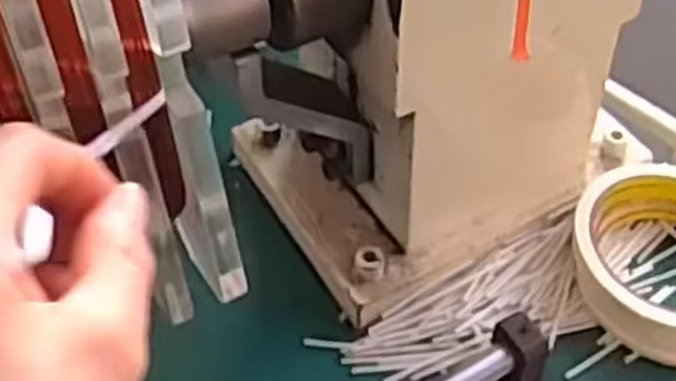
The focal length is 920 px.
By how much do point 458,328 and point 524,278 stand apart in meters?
0.044

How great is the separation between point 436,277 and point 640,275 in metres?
0.101

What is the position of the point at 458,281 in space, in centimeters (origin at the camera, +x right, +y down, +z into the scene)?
(5.6, 4.2, 43.4)

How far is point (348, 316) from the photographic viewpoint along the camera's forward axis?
1.407ft

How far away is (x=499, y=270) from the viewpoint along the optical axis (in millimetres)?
439

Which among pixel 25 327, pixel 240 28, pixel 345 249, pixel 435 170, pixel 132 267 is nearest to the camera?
pixel 25 327

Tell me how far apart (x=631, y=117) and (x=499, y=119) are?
0.272 meters

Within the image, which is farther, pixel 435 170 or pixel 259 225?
pixel 259 225

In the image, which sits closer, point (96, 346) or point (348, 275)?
point (96, 346)

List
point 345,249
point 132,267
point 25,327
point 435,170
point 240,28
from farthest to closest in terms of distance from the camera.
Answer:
point 345,249
point 435,170
point 240,28
point 132,267
point 25,327

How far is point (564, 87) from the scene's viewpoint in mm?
419

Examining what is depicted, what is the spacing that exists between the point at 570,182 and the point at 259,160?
158mm

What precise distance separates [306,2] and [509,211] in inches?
6.99

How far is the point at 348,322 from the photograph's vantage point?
431mm

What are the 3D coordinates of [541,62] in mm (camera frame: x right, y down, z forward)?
(89, -55, 393)

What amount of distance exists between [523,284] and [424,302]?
1.89 inches

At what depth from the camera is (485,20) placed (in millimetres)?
353

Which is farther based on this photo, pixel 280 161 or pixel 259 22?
pixel 280 161

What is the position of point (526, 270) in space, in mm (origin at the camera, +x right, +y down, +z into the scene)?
(90, 38, 441)

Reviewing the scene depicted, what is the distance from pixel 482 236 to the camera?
44.0 centimetres

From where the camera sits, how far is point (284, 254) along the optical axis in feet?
1.496

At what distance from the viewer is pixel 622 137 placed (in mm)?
471

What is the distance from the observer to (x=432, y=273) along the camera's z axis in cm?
42.9
